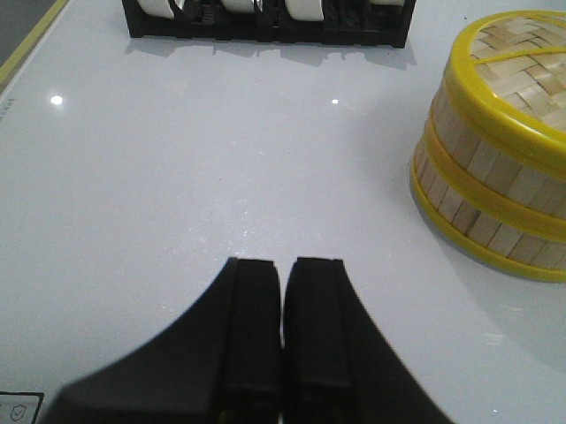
[INFO] the point at x=506, y=277 depth: 0.383 meters
[INFO] distance from the point at x=506, y=277 to the point at x=263, y=262: 0.343 meters
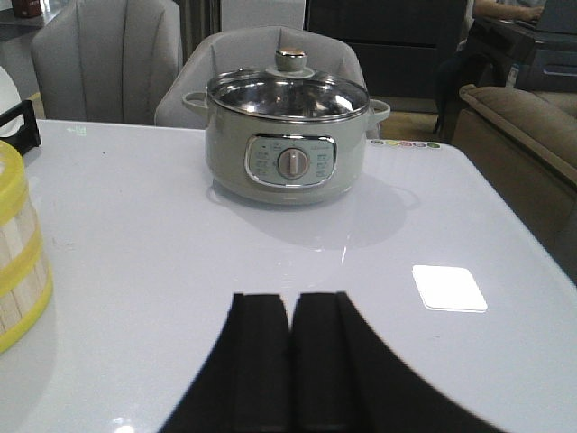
[INFO] the point at x=143, y=337 depth: 0.420 meters
[INFO] distance from the point at x=270, y=373 to the point at x=564, y=182: 1.263 meters
